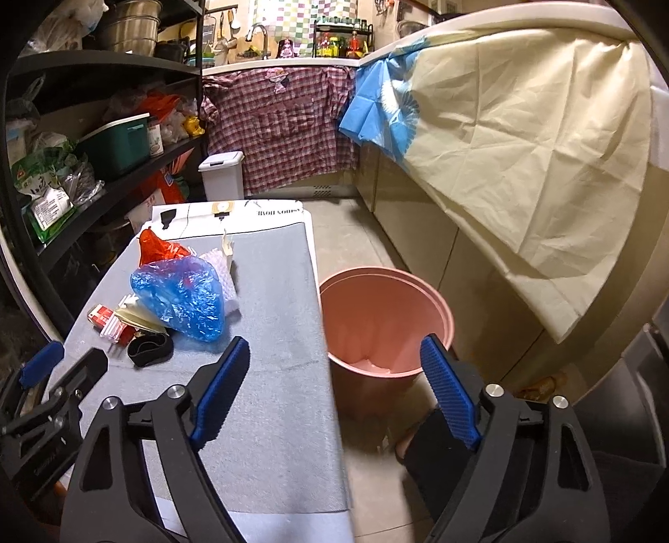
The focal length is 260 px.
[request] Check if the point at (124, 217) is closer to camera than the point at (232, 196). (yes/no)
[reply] Yes.
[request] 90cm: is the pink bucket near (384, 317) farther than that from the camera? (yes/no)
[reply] No.
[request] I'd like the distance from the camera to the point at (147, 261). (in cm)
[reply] The picture puts the point at (147, 261) at a depth of 32.8cm.
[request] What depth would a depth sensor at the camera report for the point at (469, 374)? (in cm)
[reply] The depth of the point at (469, 374) is 7.8cm.
